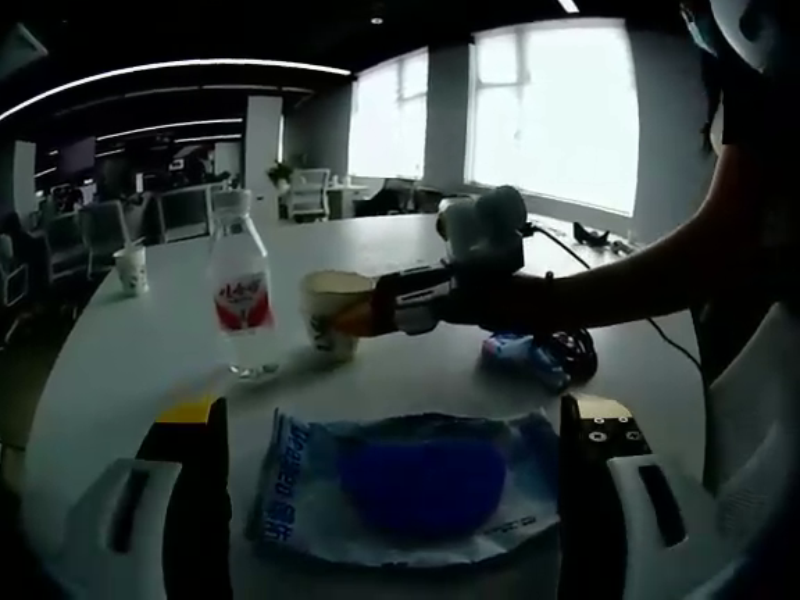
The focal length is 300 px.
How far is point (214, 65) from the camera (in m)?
3.170
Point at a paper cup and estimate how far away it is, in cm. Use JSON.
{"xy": [329, 293], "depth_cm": 26.6}
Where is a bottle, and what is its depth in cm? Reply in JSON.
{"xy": [236, 259], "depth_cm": 21.1}
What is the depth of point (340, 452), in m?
0.178
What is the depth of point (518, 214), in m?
0.218
